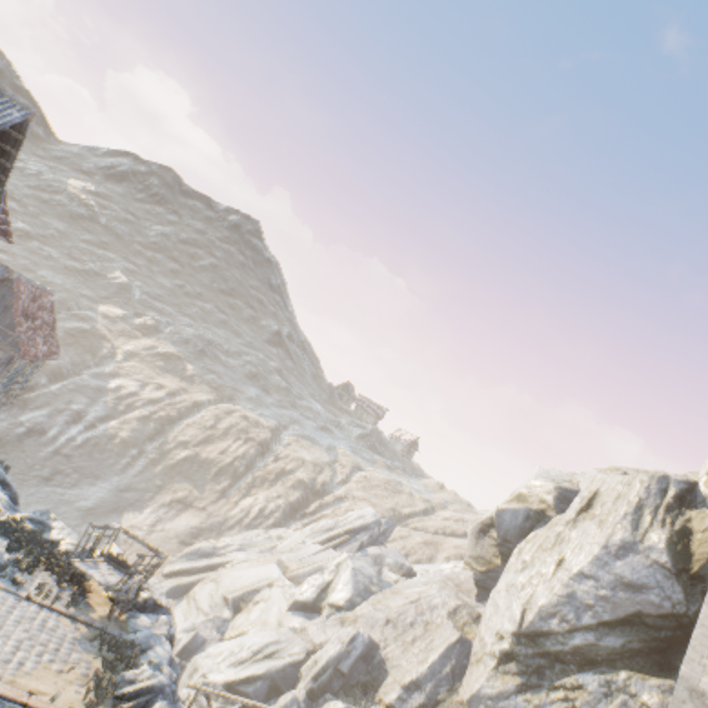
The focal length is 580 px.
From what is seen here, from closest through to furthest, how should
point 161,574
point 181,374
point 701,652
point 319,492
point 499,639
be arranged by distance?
point 701,652 < point 499,639 < point 161,574 < point 319,492 < point 181,374

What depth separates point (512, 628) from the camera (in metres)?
28.2

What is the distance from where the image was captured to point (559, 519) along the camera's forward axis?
3376 cm

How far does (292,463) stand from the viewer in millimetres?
67454

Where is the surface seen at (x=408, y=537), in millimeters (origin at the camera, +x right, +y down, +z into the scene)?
(5886, 18064, 59829)

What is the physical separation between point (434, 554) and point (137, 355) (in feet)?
138

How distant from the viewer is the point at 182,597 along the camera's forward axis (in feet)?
144

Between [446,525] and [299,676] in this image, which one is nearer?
[299,676]

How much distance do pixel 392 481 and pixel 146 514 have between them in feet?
112

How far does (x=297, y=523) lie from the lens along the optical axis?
5755cm

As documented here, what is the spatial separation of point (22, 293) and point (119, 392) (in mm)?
36301

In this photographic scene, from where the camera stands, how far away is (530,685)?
26.9m

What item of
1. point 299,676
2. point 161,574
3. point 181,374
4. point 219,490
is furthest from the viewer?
point 181,374

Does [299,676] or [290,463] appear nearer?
[299,676]

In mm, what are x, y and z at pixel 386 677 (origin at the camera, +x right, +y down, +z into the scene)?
(1988, 16805, 32227)

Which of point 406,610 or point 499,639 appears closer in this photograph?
point 499,639

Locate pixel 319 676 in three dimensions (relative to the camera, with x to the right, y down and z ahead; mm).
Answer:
(-1518, 16615, 32446)

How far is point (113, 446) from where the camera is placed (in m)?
55.8

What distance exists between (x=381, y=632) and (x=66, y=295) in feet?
191

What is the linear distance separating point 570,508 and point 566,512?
13.7 inches

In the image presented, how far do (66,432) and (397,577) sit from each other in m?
31.7

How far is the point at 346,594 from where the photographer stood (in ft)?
127

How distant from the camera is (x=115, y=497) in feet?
169
